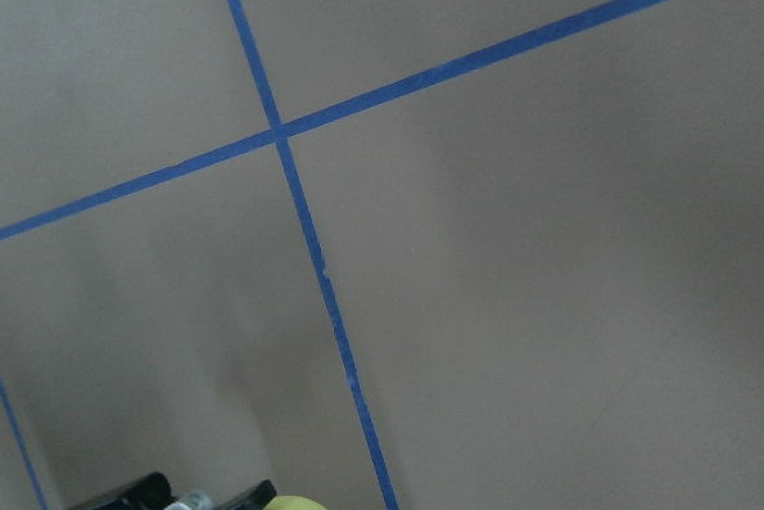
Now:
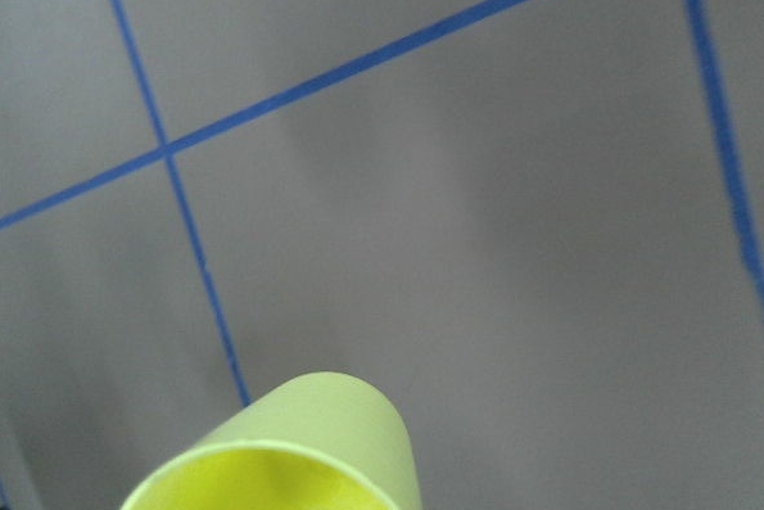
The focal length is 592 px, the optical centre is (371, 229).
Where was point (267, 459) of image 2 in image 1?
out of view
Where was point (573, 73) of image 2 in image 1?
out of view
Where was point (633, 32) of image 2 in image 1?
out of view
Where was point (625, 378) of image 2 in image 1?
out of view
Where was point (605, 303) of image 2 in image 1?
out of view
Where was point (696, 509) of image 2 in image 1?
out of view
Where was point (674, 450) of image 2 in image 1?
out of view
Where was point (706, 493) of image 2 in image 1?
out of view
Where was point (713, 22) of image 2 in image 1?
out of view
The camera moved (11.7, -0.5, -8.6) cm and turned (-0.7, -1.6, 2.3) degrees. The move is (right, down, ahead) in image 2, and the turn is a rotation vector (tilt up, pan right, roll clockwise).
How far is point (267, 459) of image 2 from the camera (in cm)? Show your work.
In image 1: out of view, so can't triangulate
Estimated depth ≈ 19.7 cm
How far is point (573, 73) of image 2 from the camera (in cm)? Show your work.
In image 1: out of view, so can't triangulate
Estimated depth ≈ 36.3 cm
